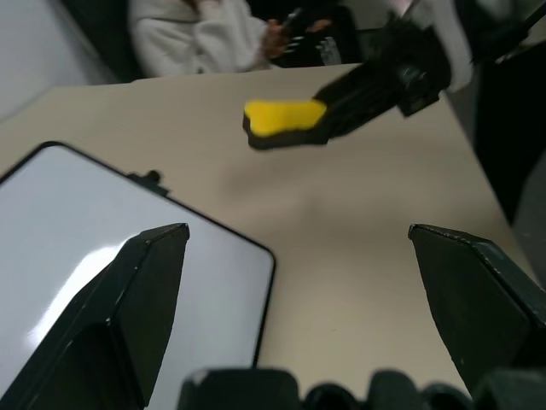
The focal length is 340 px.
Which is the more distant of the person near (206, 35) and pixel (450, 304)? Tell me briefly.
The person near (206, 35) lies farther out.
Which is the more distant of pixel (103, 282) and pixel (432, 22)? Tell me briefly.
Pixel (432, 22) lies farther out.
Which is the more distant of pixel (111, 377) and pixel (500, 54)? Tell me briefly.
Pixel (500, 54) lies farther out.
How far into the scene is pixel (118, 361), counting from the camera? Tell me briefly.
About 62 mm.
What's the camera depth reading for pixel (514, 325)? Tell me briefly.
The camera is 62 mm from pixel (514, 325).
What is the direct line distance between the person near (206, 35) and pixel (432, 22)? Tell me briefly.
Roughly 746 mm in a straight line.
